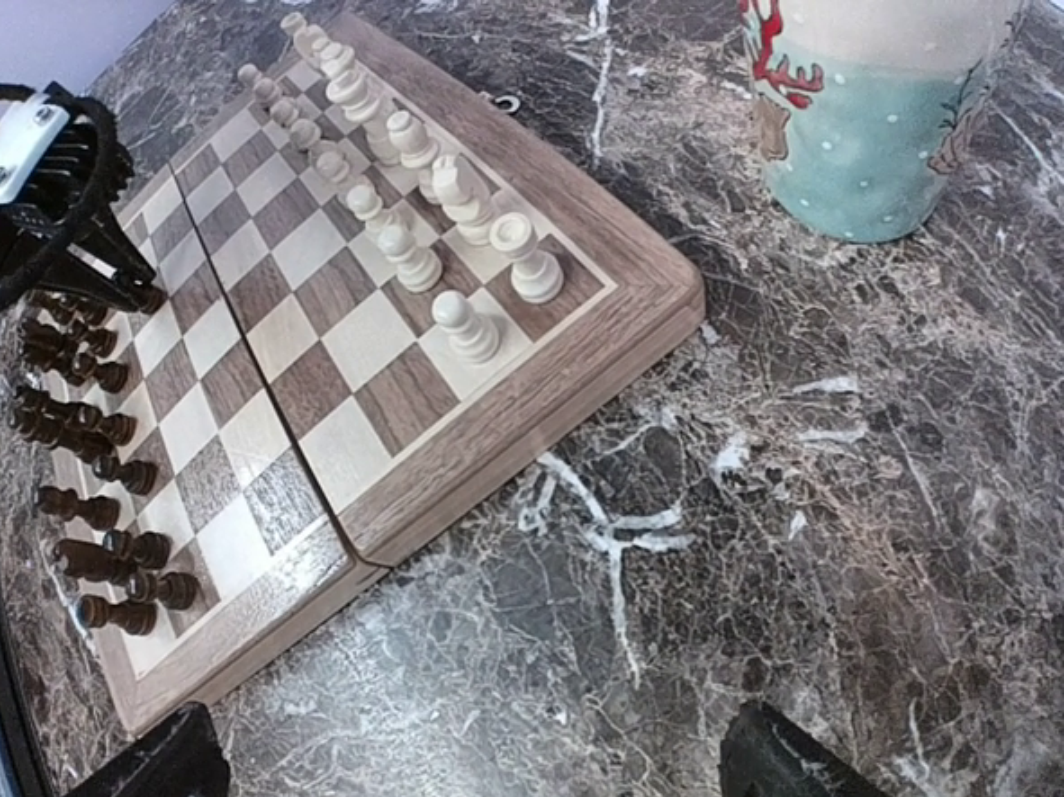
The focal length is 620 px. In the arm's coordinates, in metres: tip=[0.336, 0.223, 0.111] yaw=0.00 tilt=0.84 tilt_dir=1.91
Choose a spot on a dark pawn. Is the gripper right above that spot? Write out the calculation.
Dark pawn: pixel (98, 612)
Spot straight below the gripper: (584, 693)
Error right in the picture ≈ -0.172 m
Error up in the picture ≈ 0.020 m
Picture right, in the arm's axes = (cos(yaw), sin(yaw)) = (cos(0.00), sin(0.00)) = (1.000, 0.000)
Picture up, in the arm's axes = (-sin(yaw), cos(yaw)) = (0.000, 1.000)
Move = error right · picture right + error up · picture up = -0.172 · (1.000, 0.000) + 0.020 · (0.000, 1.000) = (-0.172, 0.020) m
New position = tip + move = (0.336, 0.223) + (-0.172, 0.020) = (0.164, 0.243) m
Distance to move = √((-0.172)² + 0.020²) = 0.173 m
Lined up (within 0.02 m)? 0.173 ≥ 0.02, so no
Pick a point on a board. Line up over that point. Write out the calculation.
Board: pixel (377, 436)
Spot straight below the gripper: (584, 693)
Error right in the picture ≈ -0.062 m
Error up in the picture ≈ 0.085 m
Picture right, in the arm's axes = (cos(yaw), sin(yaw)) = (cos(0.00), sin(0.00)) = (1.000, 0.000)
Picture up, in the arm's axes = (-sin(yaw), cos(yaw)) = (0.000, 1.000)
Move = error right · picture right + error up · picture up = -0.062 · (1.000, 0.000) + 0.085 · (0.000, 1.000) = (-0.062, 0.085) m
New position = tip + move = (0.336, 0.223) + (-0.062, 0.085) = (0.274, 0.308) m
Distance to move = √((-0.062)² + 0.085²) = 0.105 m
Lined up already (within 0.02 m)? 0.105 ≥ 0.02, so no
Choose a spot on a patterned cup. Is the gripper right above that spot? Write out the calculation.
Patterned cup: pixel (870, 89)
Spot straight below the gripper: (584, 693)
Error right in the picture ≈ 0.103 m
Error up in the picture ≈ 0.138 m
Picture right, in the arm's axes = (cos(yaw), sin(yaw)) = (cos(0.00), sin(0.00)) = (1.000, 0.000)
Picture up, in the arm's axes = (-sin(yaw), cos(yaw)) = (0.000, 1.000)
Move = error right · picture right + error up · picture up = 0.103 · (1.000, 0.000) + 0.138 · (0.000, 1.000) = (0.103, 0.138) m
New position = tip + move = (0.336, 0.223) + (0.103, 0.138) = (0.439, 0.361) m
Distance to move = √(0.103² + 0.138²) = 0.172 m
Lined up (within 0.02 m)? 0.172 ≥ 0.02, so no
